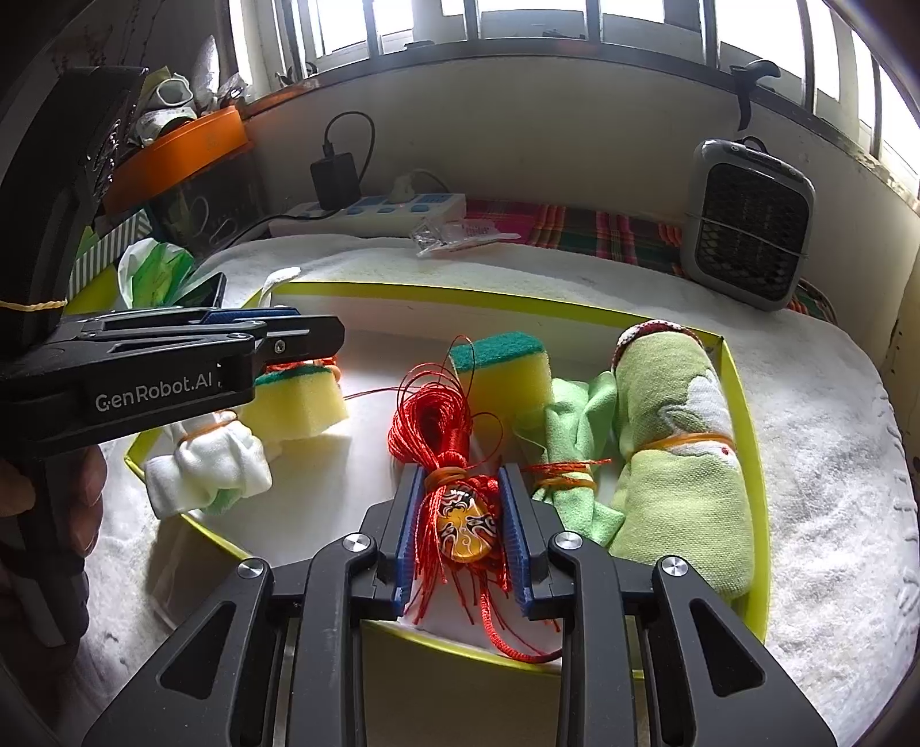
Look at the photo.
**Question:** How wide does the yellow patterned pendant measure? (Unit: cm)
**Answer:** Somewhere near 1.8 cm.

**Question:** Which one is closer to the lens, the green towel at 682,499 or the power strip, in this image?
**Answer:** The green towel is nearer.

